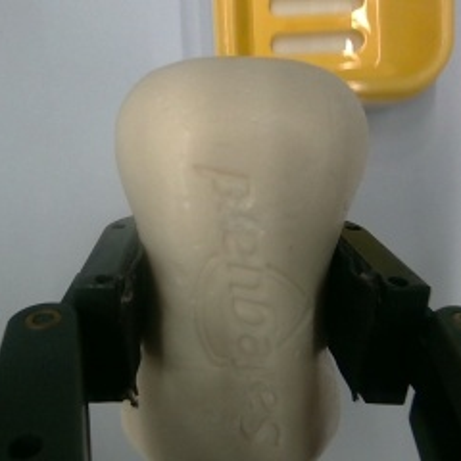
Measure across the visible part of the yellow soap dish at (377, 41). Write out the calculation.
Real size ≈ 9.2 cm
Edges: (218, 51), (450, 51)
Size in pixels = 450 − 218 = 232 px
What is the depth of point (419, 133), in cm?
20.4
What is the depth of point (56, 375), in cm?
5.5
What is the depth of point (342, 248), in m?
0.085
